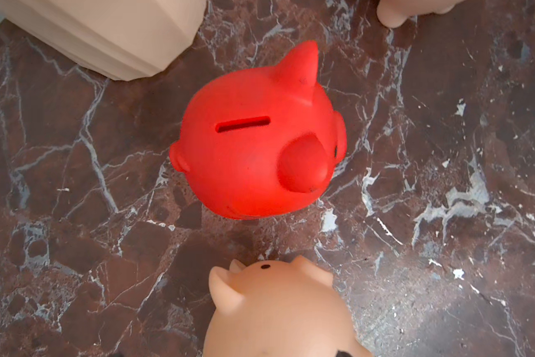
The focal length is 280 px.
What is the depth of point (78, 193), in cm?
27.1
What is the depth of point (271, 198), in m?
0.179
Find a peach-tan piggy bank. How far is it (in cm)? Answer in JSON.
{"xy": [280, 329], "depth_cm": 16.4}
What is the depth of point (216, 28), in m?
0.272
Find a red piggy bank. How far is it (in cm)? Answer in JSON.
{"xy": [258, 151], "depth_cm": 16.4}
